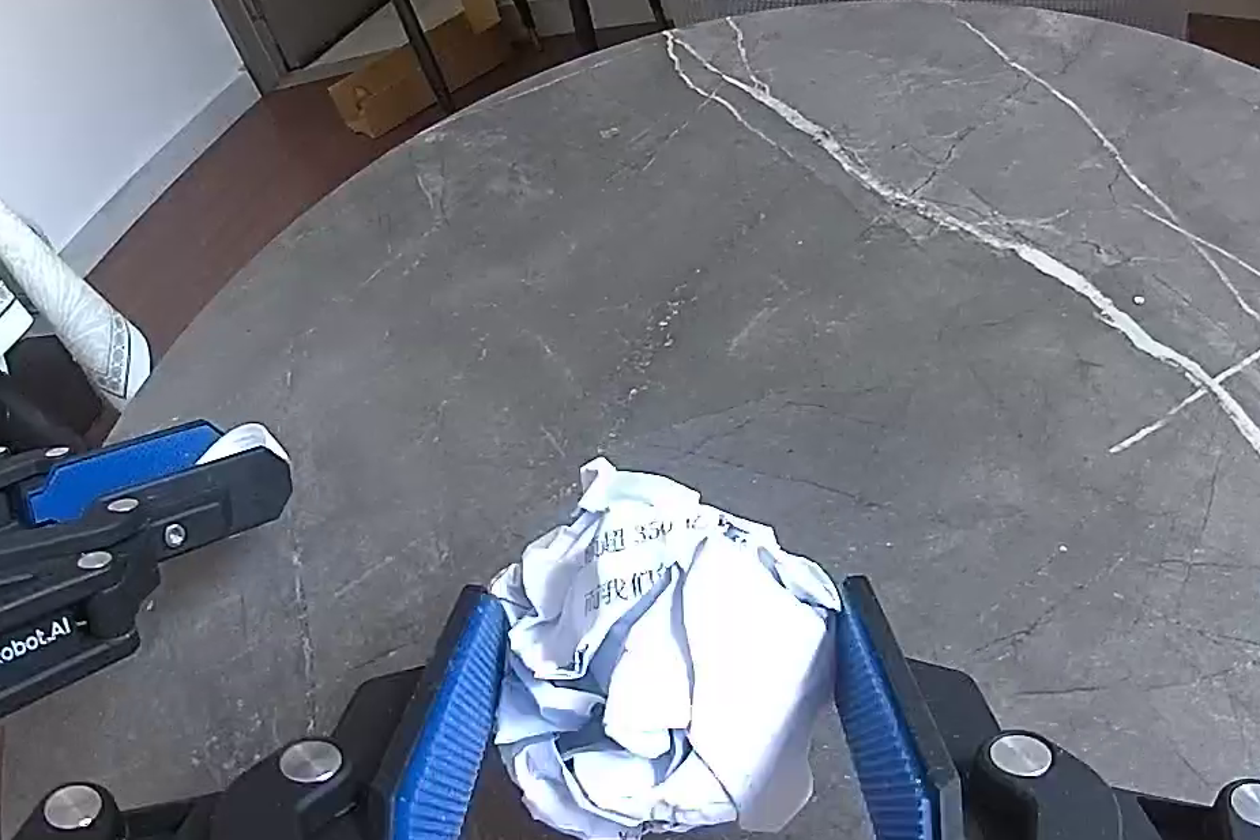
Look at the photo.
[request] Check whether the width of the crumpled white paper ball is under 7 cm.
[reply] yes
